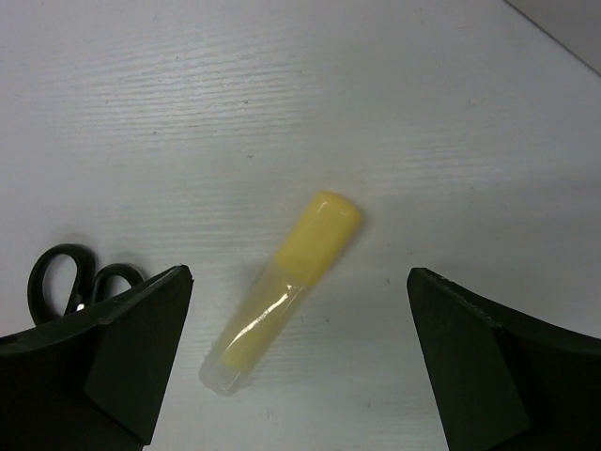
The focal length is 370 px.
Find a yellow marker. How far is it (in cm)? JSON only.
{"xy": [283, 291], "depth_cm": 17.4}
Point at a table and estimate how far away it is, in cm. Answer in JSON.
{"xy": [385, 310], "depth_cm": 18.3}
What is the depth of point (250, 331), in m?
0.180
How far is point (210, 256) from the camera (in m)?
0.187
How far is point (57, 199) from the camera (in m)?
0.190
